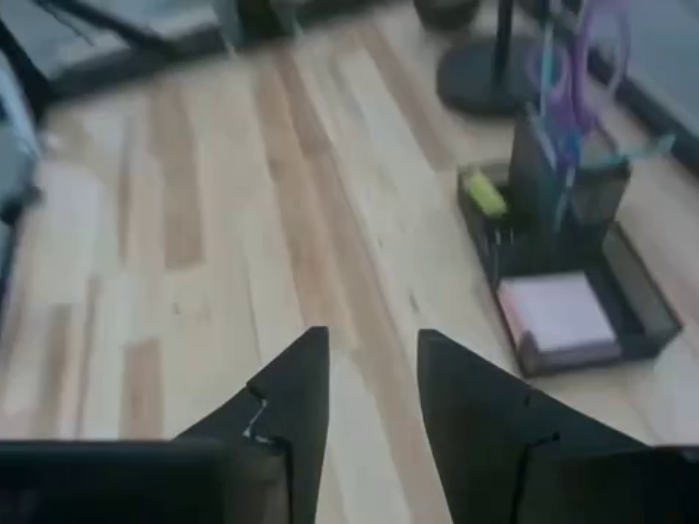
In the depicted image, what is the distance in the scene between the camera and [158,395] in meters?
0.414

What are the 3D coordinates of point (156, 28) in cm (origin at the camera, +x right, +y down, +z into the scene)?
(-32.8, -39.7, 78.7)

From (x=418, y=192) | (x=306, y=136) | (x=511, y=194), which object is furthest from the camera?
(x=306, y=136)

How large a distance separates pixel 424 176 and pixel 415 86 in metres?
0.162

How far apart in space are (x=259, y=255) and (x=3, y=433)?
285 mm

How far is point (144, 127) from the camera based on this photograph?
0.651m

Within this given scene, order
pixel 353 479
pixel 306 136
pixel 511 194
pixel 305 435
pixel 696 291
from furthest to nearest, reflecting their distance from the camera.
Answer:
pixel 306 136, pixel 511 194, pixel 696 291, pixel 353 479, pixel 305 435

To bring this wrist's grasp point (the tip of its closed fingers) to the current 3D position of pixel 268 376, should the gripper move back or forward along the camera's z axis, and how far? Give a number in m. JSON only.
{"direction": "back", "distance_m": 0.031}

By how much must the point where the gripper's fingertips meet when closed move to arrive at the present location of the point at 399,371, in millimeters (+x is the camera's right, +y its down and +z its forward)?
(36, 73, 287)

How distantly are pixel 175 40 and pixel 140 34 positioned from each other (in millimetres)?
51

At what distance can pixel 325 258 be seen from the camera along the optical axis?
0.475 meters

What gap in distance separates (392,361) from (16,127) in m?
0.636

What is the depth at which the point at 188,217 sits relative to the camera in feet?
1.757

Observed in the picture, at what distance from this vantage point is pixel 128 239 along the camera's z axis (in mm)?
529

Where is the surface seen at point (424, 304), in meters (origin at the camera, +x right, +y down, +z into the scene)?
(0.067, 0.039, 0.429)

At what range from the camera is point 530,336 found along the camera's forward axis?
0.371 m

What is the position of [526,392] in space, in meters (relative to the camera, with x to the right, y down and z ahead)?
(0.027, 0.020, 0.074)

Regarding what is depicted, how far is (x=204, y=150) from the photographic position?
60.2cm

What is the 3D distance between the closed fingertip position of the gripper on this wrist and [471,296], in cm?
33.5

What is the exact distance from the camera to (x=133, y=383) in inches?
16.64

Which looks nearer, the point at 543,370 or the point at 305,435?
the point at 305,435

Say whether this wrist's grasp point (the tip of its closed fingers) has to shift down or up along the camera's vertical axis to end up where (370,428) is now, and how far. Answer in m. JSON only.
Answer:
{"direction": "down", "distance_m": 0.112}

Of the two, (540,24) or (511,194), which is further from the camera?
(540,24)

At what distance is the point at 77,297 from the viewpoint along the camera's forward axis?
49.1 cm

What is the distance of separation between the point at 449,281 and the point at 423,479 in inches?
6.83

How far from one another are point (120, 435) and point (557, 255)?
1.342 feet

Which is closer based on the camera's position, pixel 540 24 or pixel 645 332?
pixel 645 332
